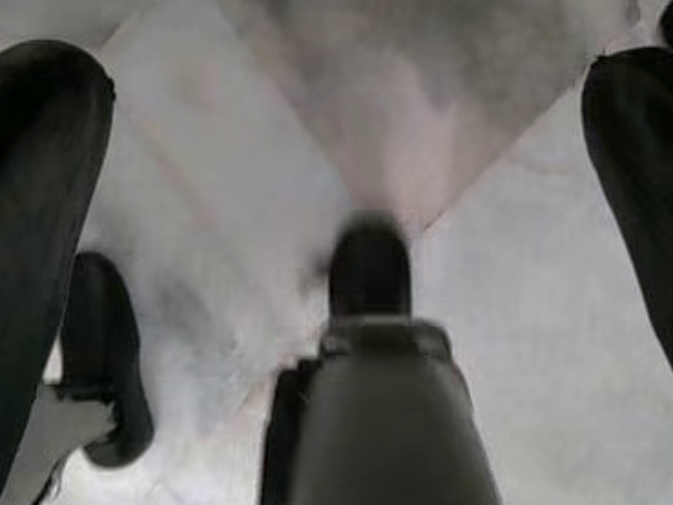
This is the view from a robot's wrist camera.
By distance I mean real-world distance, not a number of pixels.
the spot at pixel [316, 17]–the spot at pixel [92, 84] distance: 21.3 inches.
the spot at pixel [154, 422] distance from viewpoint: 26.3 inches.
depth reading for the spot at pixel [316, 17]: 23.9 inches.
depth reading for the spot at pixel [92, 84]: 3.8 inches.
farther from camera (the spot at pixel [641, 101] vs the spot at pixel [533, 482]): The spot at pixel [533, 482].
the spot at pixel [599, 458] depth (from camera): 26.1 inches.
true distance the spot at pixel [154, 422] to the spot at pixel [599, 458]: 15.4 inches.
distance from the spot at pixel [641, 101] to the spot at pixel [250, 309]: 22.7 inches.
